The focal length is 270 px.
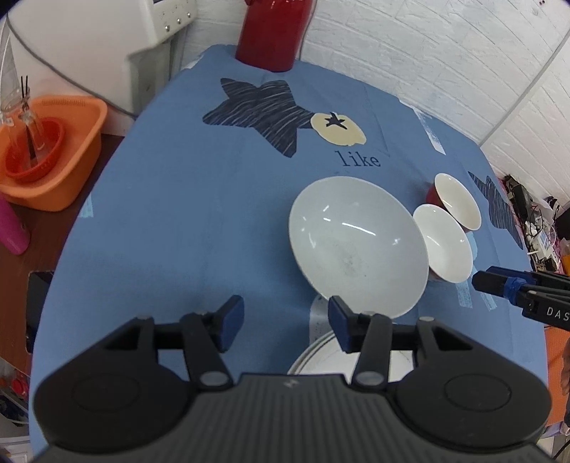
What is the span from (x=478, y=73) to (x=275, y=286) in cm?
77.6

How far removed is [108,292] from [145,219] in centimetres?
8.8

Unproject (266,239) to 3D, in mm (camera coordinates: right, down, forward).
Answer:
(-30, 3, 285)

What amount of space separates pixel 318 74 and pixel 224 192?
436 mm

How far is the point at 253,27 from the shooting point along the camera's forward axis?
1.342 feet

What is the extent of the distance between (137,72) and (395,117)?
1.924ft

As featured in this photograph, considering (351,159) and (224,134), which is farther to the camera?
(351,159)

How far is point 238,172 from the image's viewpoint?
1.049ft

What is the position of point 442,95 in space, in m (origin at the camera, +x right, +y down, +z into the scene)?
(0.426, -0.405, 0.596)

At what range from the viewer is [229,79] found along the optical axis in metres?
0.428

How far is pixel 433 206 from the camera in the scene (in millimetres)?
323

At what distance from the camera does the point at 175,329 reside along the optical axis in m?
0.089

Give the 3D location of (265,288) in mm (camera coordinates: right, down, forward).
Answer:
(-28, 51, 258)

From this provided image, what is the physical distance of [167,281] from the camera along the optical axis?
0.230 meters

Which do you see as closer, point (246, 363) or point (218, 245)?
point (246, 363)

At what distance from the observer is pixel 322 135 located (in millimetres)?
410

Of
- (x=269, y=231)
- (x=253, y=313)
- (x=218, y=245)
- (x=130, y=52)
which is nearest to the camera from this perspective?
(x=253, y=313)

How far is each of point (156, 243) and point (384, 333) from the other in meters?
0.235

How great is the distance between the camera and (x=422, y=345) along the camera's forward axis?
74 millimetres

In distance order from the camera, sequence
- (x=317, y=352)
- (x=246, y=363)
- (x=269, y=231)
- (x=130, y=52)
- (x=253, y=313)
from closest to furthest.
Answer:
1. (x=317, y=352)
2. (x=246, y=363)
3. (x=253, y=313)
4. (x=269, y=231)
5. (x=130, y=52)

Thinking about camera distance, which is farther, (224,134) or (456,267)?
(224,134)

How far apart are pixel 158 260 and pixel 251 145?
20.2 centimetres

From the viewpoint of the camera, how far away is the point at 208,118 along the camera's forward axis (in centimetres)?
35.5
